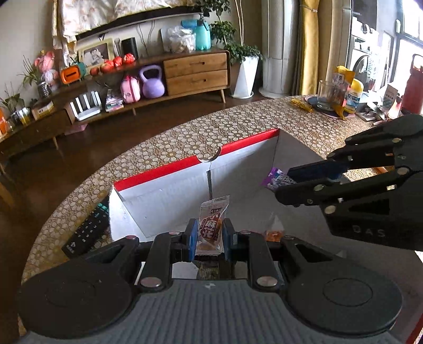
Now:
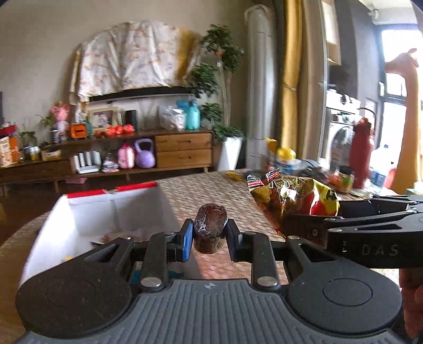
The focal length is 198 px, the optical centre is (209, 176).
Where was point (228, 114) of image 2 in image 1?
[242, 32]
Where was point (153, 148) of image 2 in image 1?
[161, 74]
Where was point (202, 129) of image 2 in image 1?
[214, 49]
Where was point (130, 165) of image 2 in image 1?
[136, 98]
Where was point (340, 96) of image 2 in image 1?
[361, 24]
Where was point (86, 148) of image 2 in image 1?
[81, 92]
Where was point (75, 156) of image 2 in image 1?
[71, 103]
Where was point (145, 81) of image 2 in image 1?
[142, 5]
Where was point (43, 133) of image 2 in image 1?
[29, 91]
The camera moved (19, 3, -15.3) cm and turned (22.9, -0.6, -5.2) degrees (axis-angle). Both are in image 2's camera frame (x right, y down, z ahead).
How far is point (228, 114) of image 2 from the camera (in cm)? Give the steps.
Match in image 1: (242, 32)
Lens distortion: too large to triangulate
Depth by eye ≈ 181.5 cm
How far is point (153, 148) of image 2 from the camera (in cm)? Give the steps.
Match in image 1: (161, 74)
Lens distortion: too large to triangulate
Depth by eye ≈ 165.4 cm
